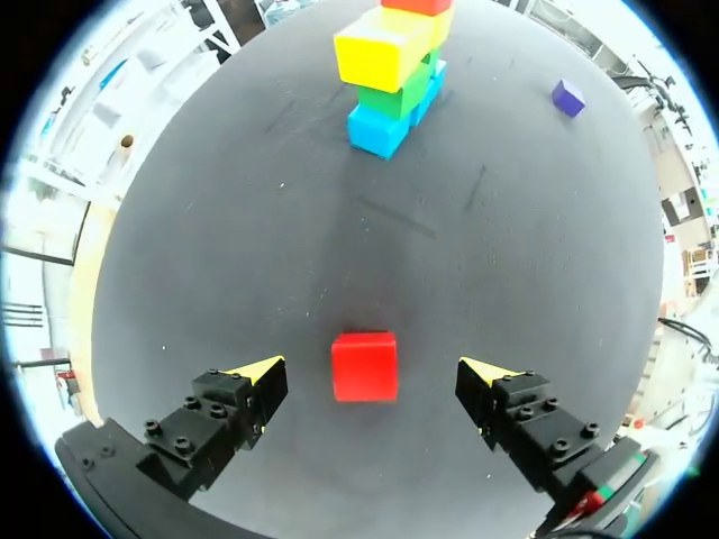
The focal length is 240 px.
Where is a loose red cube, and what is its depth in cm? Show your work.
Position in the image: (364, 365)
Opposite edges: (331, 366), (398, 366)
Size in pixels = 398 - 331 = 67 px
True size ≈ 3.1 cm
Depth = focal length · true size / size in pixels = 240 · 3.1 / 67 = 11.1 cm
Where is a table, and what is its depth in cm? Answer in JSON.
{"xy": [224, 247], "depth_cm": 14.4}
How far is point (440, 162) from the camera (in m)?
0.145
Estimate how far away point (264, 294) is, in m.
0.140
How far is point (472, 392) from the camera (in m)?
0.088
